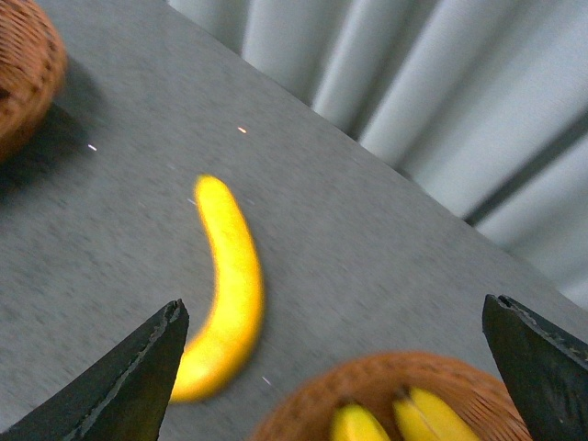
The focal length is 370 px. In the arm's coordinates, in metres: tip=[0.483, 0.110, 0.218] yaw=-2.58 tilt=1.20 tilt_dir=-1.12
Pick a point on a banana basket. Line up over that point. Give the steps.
Banana basket: pixel (367, 377)
Where the gripper would land: (228, 424)
Offset right in the image ≈ 0.074 m
Offset up in the image ≈ 0.021 m
Image right, in the arm's axes = (cos(yaw), sin(yaw)) = (cos(-2.58), sin(-2.58)) = (-0.846, -0.533)
Image up, in the arm's axes = (-sin(yaw), cos(yaw)) = (0.533, -0.846)
Move = offset right × image right + offset up × image up = 0.074 × (-0.846, -0.533) + 0.021 × (0.533, -0.846) = (-0.051, -0.057) m
Goal = tip + move = (0.483, 0.110) + (-0.051, -0.057) = (0.432, 0.053) m
Distance to move = √((-0.051)² + (-0.057)²) = 0.076 m
Lined up before moving (within 0.02 m)? 0.076 ≥ 0.02, so no
